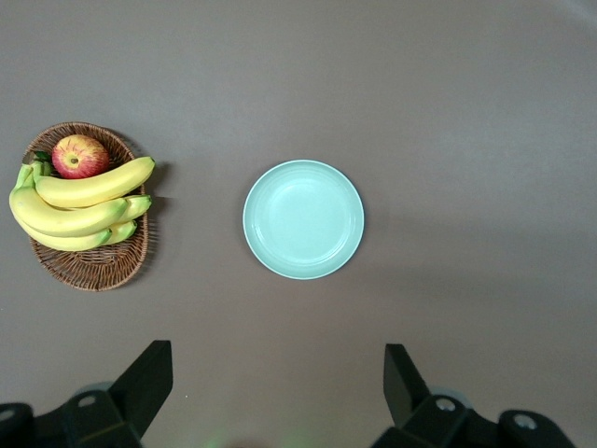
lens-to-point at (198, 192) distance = 615 mm.
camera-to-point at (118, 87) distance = 586 mm.
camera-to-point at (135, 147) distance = 602 mm.
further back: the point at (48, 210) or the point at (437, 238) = The point at (437, 238).
